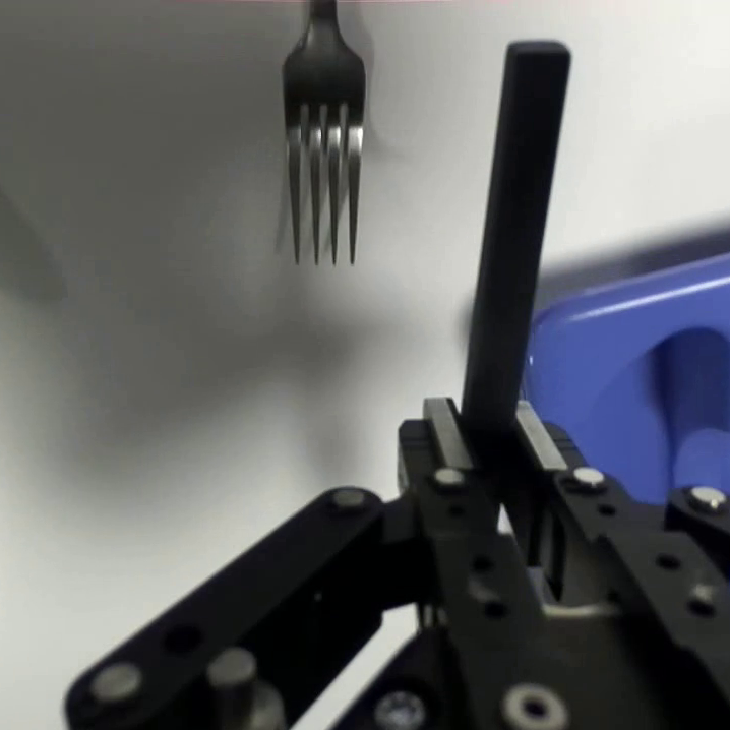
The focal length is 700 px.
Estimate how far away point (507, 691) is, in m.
0.073
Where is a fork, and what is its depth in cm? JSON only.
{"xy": [325, 82], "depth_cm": 21.3}
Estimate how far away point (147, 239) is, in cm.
25.2
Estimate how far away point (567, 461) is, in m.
0.139
